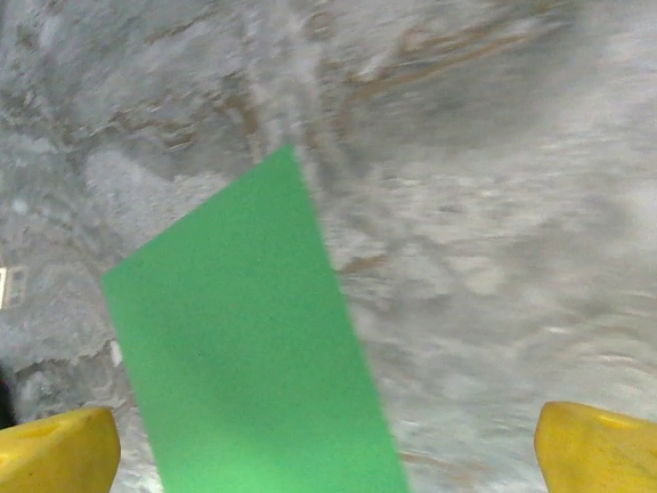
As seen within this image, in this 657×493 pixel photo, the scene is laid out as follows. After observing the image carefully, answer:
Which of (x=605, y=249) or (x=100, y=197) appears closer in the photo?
(x=605, y=249)

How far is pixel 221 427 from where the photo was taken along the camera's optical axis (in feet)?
0.76

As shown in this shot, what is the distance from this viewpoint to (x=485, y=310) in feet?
0.45

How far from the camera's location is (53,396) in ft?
1.28

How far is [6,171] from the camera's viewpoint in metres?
0.39

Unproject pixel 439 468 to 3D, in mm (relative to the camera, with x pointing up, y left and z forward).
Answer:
(-78, -39, 153)

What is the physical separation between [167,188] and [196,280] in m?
0.05

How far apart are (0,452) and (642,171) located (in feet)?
0.47

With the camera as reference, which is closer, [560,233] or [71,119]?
[560,233]

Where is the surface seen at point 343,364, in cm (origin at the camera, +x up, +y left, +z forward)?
(-4.6, -0.6, 17.4)

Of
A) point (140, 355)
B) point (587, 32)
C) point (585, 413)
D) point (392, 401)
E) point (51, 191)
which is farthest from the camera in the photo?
point (51, 191)

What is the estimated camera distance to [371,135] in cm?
15.3

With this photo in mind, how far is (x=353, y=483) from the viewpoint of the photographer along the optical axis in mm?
179

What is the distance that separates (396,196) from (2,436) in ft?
0.39

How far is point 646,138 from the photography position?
106 millimetres

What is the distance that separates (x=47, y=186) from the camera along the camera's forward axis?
33.3 centimetres

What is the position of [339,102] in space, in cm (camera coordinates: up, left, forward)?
(5.1, -0.4, 15.9)

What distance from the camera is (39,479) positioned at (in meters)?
0.07

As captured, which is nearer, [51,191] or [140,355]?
[140,355]

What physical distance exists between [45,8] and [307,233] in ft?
0.86

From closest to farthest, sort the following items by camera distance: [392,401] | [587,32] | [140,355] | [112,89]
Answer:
1. [587,32]
2. [392,401]
3. [112,89]
4. [140,355]

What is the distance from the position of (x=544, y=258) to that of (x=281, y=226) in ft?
0.33

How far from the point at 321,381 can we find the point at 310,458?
0.04 meters
